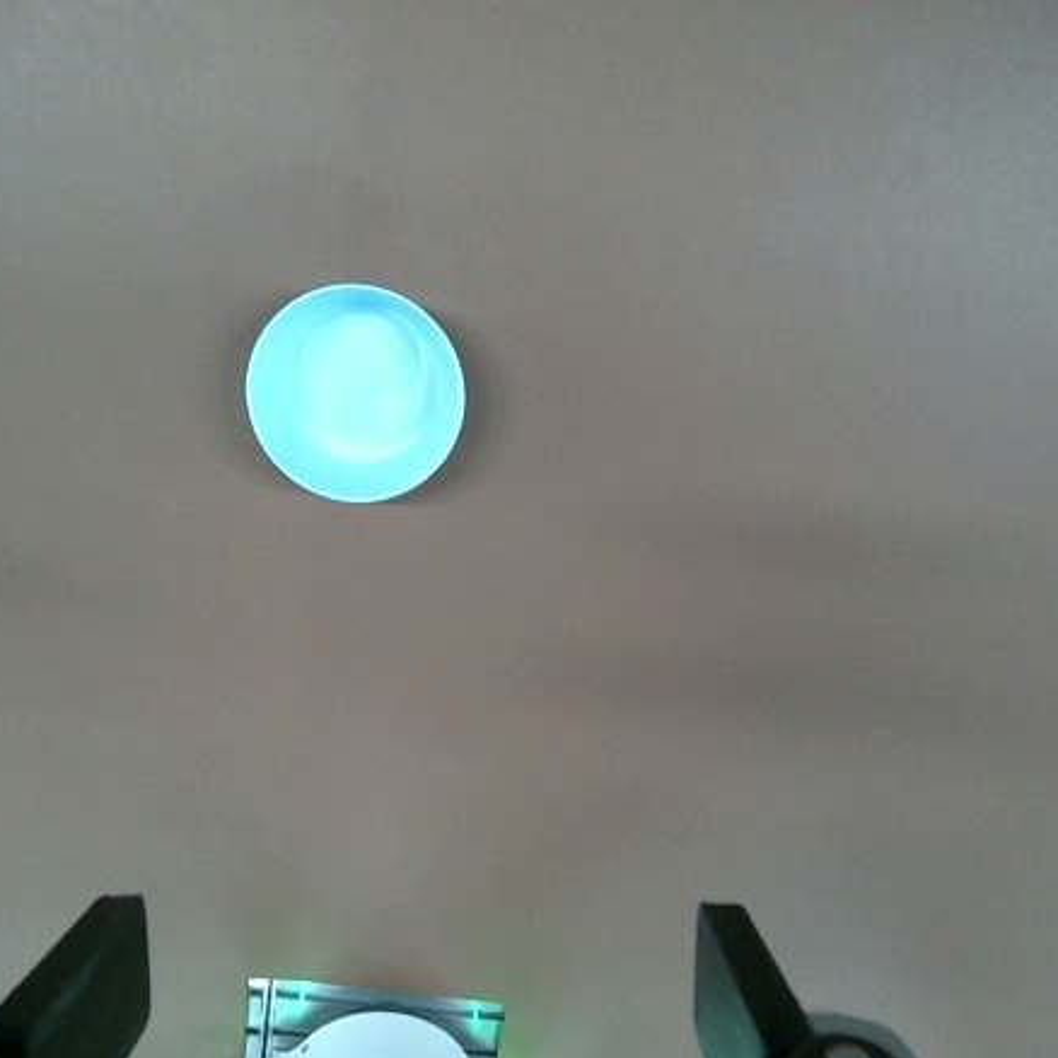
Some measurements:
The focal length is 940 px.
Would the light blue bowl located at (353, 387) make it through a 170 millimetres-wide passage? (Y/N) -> Y
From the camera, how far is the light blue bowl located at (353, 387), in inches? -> 22 inches
